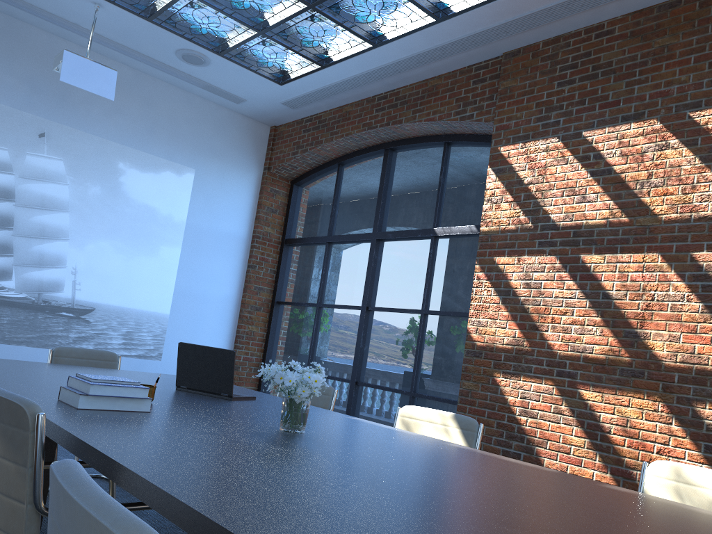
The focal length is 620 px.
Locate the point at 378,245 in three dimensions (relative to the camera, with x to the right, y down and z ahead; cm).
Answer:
(26, -52, 695)

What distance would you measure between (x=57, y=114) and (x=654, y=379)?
20.2 feet

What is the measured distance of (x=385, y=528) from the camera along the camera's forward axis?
1330 millimetres

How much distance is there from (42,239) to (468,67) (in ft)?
15.3

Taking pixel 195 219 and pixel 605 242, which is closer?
pixel 605 242

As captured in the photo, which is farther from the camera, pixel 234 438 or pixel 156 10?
pixel 156 10

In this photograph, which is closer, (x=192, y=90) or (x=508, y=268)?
(x=508, y=268)

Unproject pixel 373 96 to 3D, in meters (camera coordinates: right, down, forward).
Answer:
(0.19, -2.15, 6.79)

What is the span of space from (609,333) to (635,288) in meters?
0.36

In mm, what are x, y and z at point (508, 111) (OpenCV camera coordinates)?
(1318, -1555, 5322)

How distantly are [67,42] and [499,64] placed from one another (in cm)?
451

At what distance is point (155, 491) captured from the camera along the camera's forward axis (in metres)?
1.39

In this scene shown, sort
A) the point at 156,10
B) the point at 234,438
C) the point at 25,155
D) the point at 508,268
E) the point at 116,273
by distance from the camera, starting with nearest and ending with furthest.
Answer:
the point at 234,438 → the point at 508,268 → the point at 156,10 → the point at 25,155 → the point at 116,273

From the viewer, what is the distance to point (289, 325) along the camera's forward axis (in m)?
7.96

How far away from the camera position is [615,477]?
4110 millimetres

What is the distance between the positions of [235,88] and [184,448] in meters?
6.06

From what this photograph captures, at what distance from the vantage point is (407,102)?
6.36 meters

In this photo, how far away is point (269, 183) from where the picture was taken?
8142 mm

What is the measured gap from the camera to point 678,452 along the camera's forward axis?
3855 millimetres

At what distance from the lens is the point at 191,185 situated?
7522mm

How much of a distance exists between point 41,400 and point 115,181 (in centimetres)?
501

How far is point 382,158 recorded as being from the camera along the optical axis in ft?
23.6

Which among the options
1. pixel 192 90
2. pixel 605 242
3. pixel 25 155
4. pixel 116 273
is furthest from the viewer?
pixel 192 90
